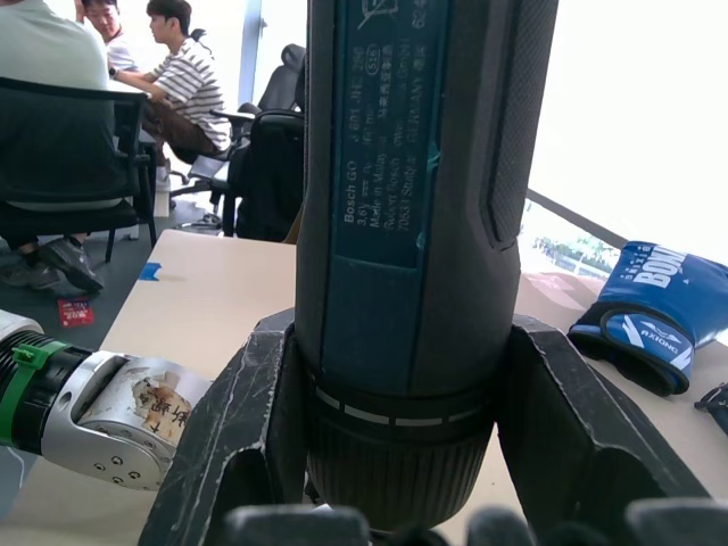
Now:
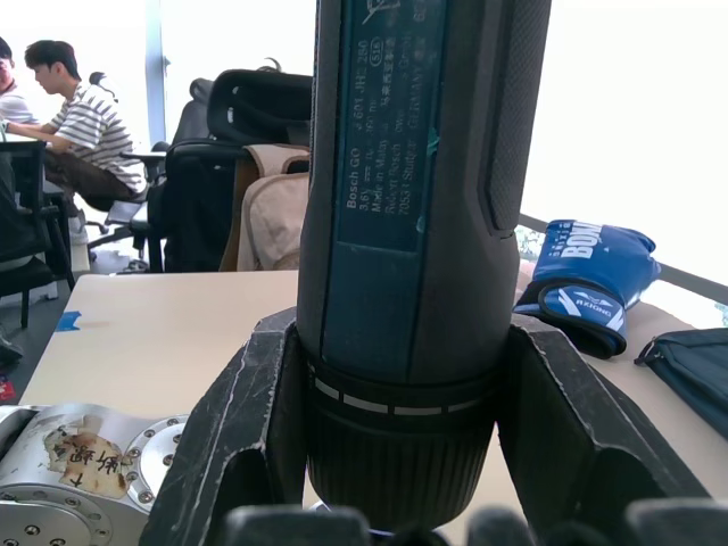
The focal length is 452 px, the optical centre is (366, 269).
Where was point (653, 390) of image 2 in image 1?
[710, 439]
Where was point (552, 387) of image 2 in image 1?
on the gripper
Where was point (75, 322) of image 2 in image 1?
[156, 273]
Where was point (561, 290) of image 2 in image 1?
[627, 317]
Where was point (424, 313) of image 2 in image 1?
moved
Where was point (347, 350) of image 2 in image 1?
on the gripper
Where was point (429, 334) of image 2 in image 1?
moved
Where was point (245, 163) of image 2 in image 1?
hidden
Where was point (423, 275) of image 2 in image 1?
moved
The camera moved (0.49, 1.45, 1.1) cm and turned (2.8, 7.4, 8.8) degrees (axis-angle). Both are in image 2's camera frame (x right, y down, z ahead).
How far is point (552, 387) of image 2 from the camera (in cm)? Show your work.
Same point in image 1: it moves with the camera, so can't triangulate
Depth by eye ~ 6.5 cm
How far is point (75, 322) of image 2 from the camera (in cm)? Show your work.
Same point in image 1: (156, 273)
Lens distortion: small
Corrected for the turn = (156, 273) rotated by (-2.8, -7.4, -8.8) degrees = (85, 335)
Parallax in y = 335 - 322 = 13 px
Pixels from centre = 335 - 269 = 66 px
Depth = (focal length * move down - pixels from centre * move ahead) / parallax = (452 * 1.45 - 66 * 1.1) / 13 = (655.4 - 72.6) / 13 = 582.8 / 13 = 44.8 cm
